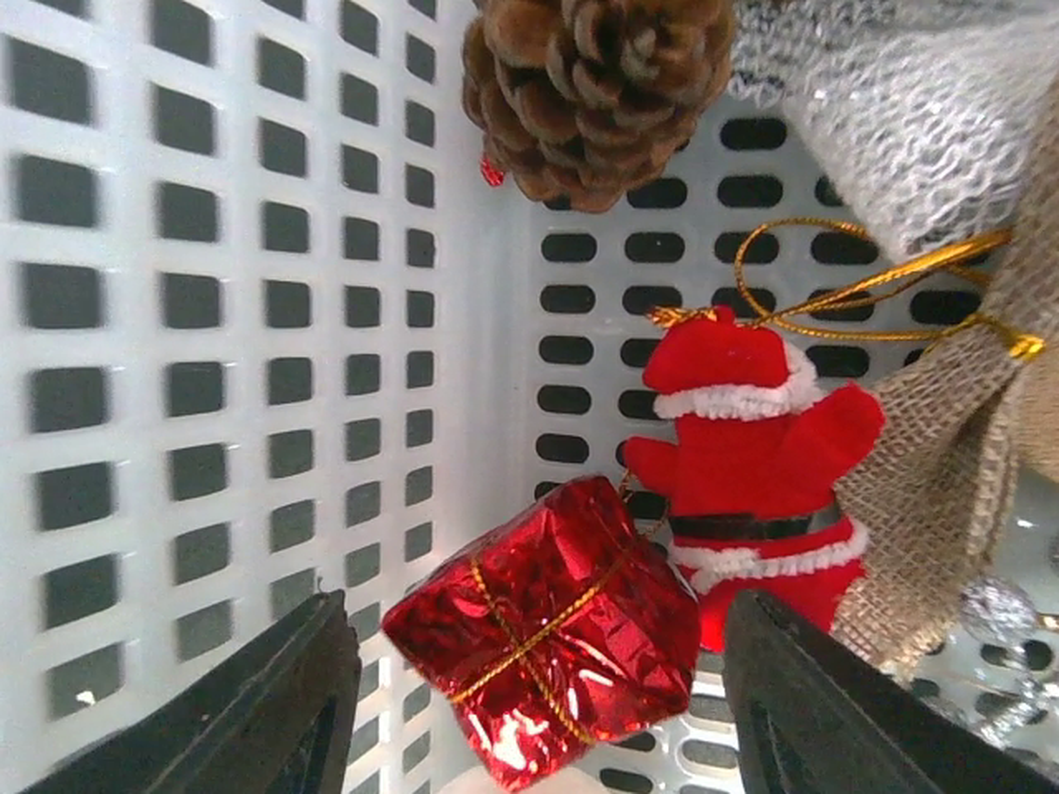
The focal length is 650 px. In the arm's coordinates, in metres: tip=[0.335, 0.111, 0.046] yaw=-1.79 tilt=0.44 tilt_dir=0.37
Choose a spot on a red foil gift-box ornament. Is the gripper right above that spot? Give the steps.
Red foil gift-box ornament: at (553, 632)
Going straight down, the gripper lands at: (541, 624)
Offset right in the picture ~ 0.002 m
Offset up in the picture ~ 0.000 m
Picture right, in the arm's axes = (cos(yaw), sin(yaw)) = (cos(-1.79), sin(-1.79)) = (-0.217, -0.976)
Picture up, in the arm's axes = (-sin(yaw), cos(yaw)) = (0.976, -0.217)
Move = offset right * picture right + offset up * picture up = 0.002 * (-0.217, -0.976) + 0.000 * (0.976, -0.217) = (0.000, -0.002) m
New position = tip + move = (0.335, 0.111) + (0.000, -0.002) = (0.335, 0.109) m
Length of the move = sqrt(0.000**2 + (-0.002)**2) = 0.002 m
Lined up (within 0.02 m)? 0.002 < 0.02, so yes
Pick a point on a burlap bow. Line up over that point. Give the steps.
Burlap bow: at (932, 492)
Going straight down, the gripper lands at: (541, 624)
Offset right in the picture ~ 0.055 m
Offset up in the picture ~ 0.019 m
Picture right, in the arm's axes = (cos(yaw), sin(yaw)) = (cos(-1.79), sin(-1.79)) = (-0.217, -0.976)
Picture up, in the arm's axes = (-sin(yaw), cos(yaw)) = (0.976, -0.217)
Move = offset right * picture right + offset up * picture up = 0.055 * (-0.217, -0.976) + 0.019 * (0.976, -0.217) = (0.007, -0.058) m
New position = tip + move = (0.335, 0.111) + (0.007, -0.058) = (0.342, 0.053) m
Length of the move = sqrt(0.007**2 + (-0.058)**2) = 0.058 m
Lined up before the move (within 0.02 m)? 0.058 >= 0.02, so no
